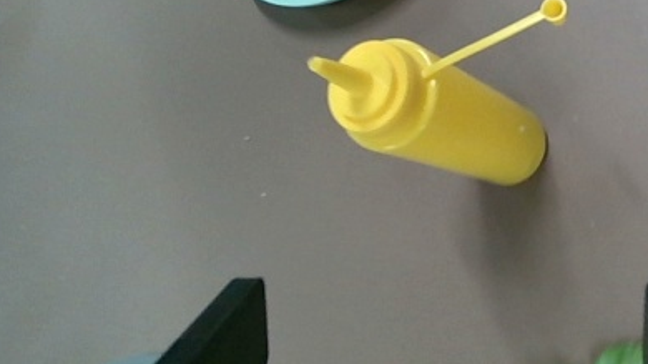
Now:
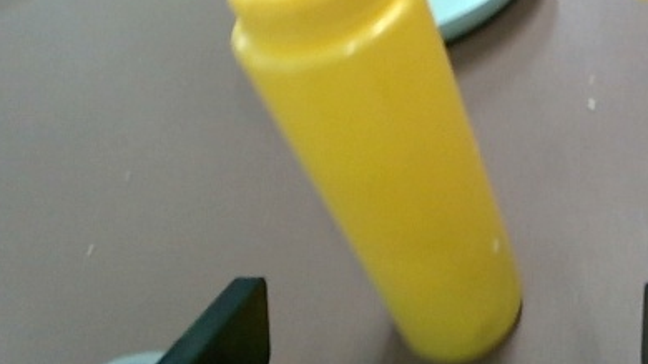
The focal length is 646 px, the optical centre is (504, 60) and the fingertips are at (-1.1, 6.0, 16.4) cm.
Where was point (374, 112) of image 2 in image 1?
[442, 136]
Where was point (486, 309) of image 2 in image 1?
[528, 156]
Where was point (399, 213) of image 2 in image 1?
[470, 156]
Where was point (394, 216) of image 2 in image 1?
[468, 158]
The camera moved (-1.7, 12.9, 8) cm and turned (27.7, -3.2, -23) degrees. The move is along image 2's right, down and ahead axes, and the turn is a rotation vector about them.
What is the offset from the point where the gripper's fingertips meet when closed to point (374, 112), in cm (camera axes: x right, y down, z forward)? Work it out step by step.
Match in image 1: (442, 136)
Lens distortion: small
Without the rotation = (442, 136) rotated by (-27.7, 3.2, 23) degrees = (370, 459)
Disparity in y = 459 - 112 = 347 px
Pixels from centre = 459 - 60 = 399 px
Depth = (focal length · move down - pixels from centre · move ahead) / disparity = (646 · 12.9 - 399 · 8) / 347 = (8333.4 - 3192) / 347 = 5141.4 / 347 = 14.8 cm
Right of the camera = (x - centre x) · depth / focal length = (374 - 504) · 14.8 / 646 = -3.0 cm
Down from the camera = (y - centre y) · depth / focal length = (112 - 60) · 14.8 / 646 = 1.2 cm
Offset = (right, down, depth) - fingertips = (-3.0, 1.2, 14.8) - (-1.1, 6.0, 16.4) = (-1.9, -4.8, -1.6) cm
Between the fingers? no
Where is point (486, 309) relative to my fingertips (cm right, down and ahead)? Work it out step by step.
Match in image 1: (528, 156)
Lens distortion: small
Without the rotation = (528, 156) rotated by (-27.7, 3.2, 23) degrees = (452, 533)
Disparity in y = 533 - 309 = 224 px
Pixels from centre = 533 - 60 = 473 px
Depth = (focal length · move down - pixels from centre · move ahead) / disparity = (646 · 12.9 - 473 · 8) / 224 = (8333.4 - 3784) / 224 = 4549.4 / 224 = 20.3 cm
Right of the camera = (x - centre x) · depth / focal length = (486 - 504) · 20.3 / 646 = -0.6 cm
Down from the camera = (y - centre y) · depth / focal length = (309 - 60) · 20.3 / 646 = 7.8 cm
Offset = (right, down, depth) - fingertips = (-0.6, 7.8, 20.3) - (-1.1, 6.0, 16.4) = (0.5, 1.8, 3.9) cm
Between the fingers? no
